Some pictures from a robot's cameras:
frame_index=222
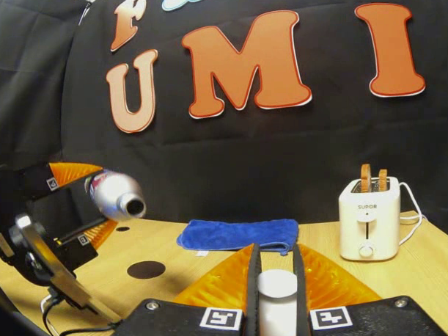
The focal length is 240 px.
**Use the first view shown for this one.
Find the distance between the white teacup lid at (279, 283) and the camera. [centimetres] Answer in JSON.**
{"result_cm": 10.7}

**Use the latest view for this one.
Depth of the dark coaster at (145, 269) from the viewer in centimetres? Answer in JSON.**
{"result_cm": 51.5}

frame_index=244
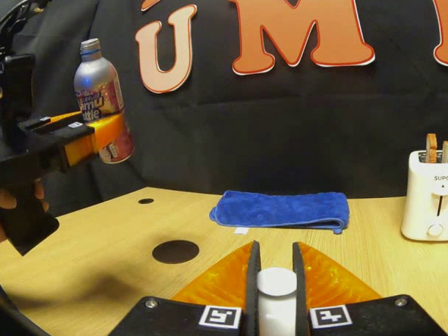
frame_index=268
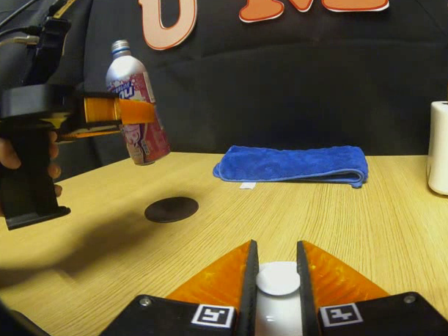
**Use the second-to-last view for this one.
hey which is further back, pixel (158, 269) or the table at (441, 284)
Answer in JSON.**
{"result": "pixel (158, 269)"}

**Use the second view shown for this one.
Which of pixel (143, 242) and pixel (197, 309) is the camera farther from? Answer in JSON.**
{"result": "pixel (143, 242)"}

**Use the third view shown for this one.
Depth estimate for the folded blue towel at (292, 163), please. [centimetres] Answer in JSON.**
{"result_cm": 49.0}

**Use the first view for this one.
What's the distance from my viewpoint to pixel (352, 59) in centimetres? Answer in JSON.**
{"result_cm": 46.4}

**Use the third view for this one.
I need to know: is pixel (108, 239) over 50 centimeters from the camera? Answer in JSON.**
{"result": false}

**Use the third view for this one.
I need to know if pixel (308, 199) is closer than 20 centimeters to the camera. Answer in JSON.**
{"result": false}

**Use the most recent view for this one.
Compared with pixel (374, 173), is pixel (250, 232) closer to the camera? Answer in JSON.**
{"result": true}

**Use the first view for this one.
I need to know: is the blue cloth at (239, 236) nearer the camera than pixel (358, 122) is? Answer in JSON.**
{"result": false}

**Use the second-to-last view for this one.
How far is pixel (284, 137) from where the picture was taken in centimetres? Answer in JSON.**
{"result_cm": 58.0}

